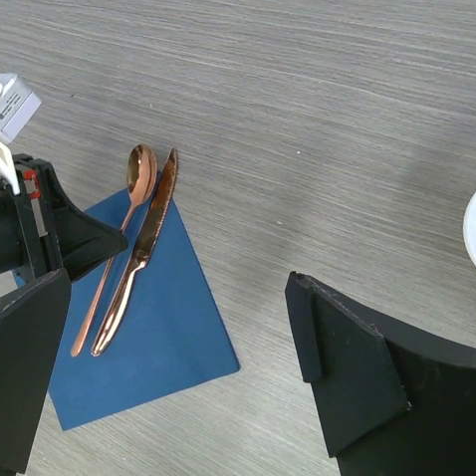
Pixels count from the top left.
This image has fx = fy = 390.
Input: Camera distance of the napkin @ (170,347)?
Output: 36.5 centimetres
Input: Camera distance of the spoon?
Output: 35.7 centimetres
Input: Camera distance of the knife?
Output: 37.8 centimetres
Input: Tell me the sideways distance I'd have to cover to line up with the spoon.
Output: left by 3.7 centimetres
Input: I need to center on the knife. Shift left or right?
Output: left
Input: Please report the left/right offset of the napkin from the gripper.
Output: left by 1.1 centimetres
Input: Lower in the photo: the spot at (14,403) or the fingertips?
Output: the spot at (14,403)
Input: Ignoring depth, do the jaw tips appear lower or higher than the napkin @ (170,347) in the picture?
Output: higher
